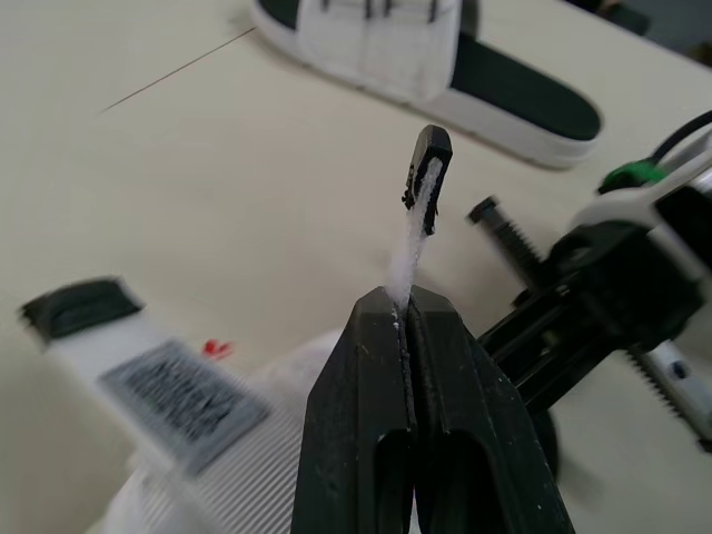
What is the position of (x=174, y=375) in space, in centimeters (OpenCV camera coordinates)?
(-4.5, 2.6, 10.7)

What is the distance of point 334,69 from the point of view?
0.981 ft

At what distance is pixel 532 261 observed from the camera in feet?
0.607

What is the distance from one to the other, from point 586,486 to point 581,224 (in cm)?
10.9

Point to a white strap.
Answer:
(414,229)

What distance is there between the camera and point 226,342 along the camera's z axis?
0.174 meters

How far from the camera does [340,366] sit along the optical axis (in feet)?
0.231

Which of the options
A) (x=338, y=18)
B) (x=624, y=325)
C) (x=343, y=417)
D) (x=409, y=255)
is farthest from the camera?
(x=338, y=18)

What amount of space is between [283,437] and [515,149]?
271 mm

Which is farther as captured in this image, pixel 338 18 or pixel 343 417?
pixel 338 18

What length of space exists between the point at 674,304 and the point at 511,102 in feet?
0.654

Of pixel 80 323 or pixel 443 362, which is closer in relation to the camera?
pixel 443 362

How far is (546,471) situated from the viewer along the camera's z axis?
5.7 cm

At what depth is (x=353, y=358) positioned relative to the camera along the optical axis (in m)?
0.070

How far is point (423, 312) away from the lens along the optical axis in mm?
78

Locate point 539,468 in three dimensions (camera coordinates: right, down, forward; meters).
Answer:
(0.024, 0.026, 0.057)

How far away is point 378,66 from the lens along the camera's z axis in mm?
291

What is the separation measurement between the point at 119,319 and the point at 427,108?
0.822ft
